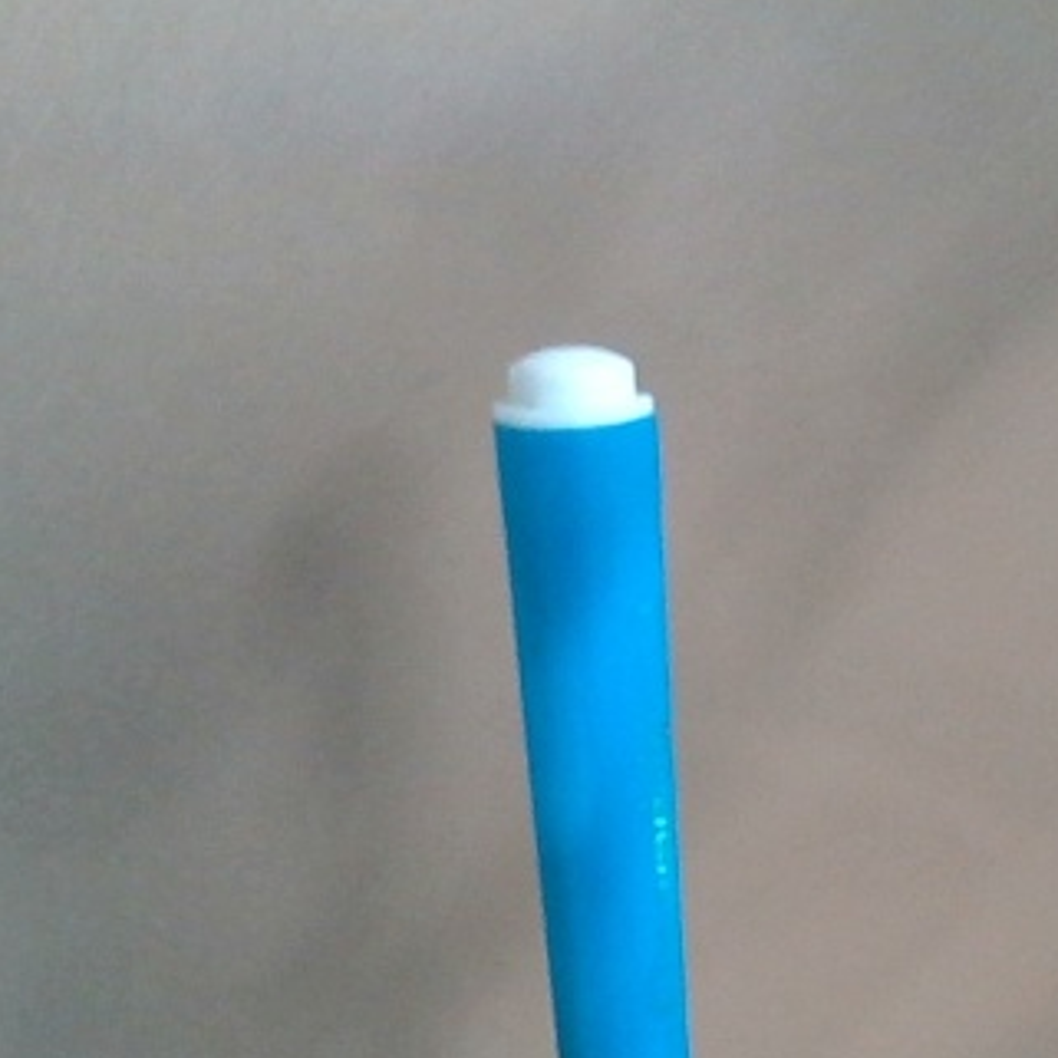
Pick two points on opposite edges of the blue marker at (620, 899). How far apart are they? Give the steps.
True span ~ 1.4 cm
Opposite edges: (545, 903), (680, 896)
Span in the image = sqrt((680 - 545)**2 + (903 - 896)**2) = 135 px
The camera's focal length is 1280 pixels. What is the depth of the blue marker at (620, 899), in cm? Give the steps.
Depth = focal length * true span / span in the image = 1280 * 1.4 / 135 = 13.3 cm
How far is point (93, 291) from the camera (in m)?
0.20
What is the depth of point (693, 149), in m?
0.21
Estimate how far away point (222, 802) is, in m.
0.24
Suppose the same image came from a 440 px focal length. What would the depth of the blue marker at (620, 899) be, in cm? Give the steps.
Depth = focal length * true span / span in the image = 440 * 1.4 / 135 = 4.6 cm
